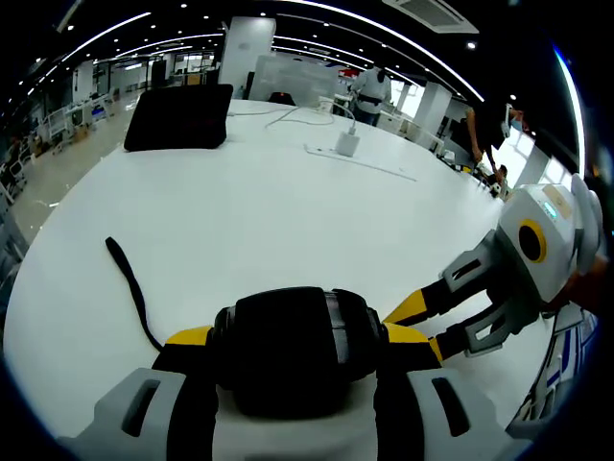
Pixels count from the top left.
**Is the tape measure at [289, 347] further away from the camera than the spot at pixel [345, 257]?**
Nope.

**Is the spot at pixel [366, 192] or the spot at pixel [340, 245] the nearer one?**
The spot at pixel [340, 245].

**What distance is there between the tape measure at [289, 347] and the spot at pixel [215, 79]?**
523.7 cm.

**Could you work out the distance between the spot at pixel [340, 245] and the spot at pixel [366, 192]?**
15.7 cm.

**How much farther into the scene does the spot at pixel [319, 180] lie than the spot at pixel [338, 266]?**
12.2 cm.

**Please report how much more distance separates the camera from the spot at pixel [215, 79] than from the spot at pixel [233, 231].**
310.5 cm.

